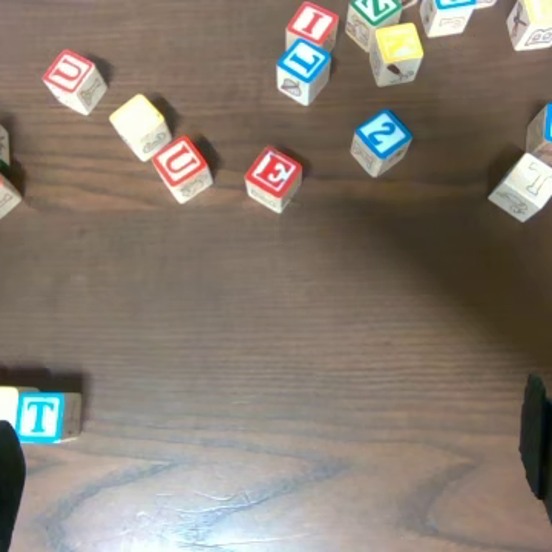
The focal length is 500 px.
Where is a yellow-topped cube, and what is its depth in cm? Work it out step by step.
Position in the image: (394, 55)
Opposite edges: (370, 60), (422, 49)
Span in the image = √((422 − 370)² + (60 − 49)²) = 53 px
Physical span ≈ 3.8 cm
Distance = focal length × physical span ÷ span in the image = 500 × 3.8 ÷ 53 = 35.8 cm
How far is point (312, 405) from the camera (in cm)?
33.4
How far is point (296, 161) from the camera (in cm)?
34.5
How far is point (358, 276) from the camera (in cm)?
35.4
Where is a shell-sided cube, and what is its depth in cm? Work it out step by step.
Position in the image: (74, 82)
Opposite edges: (60, 102), (91, 62)
Span in the image = √((91 − 60)² + (102 − 62)²) = 51 px
Physical span ≈ 3.9 cm
Distance = focal length × physical span ÷ span in the image = 500 × 3.9 ÷ 51 = 38.2 cm
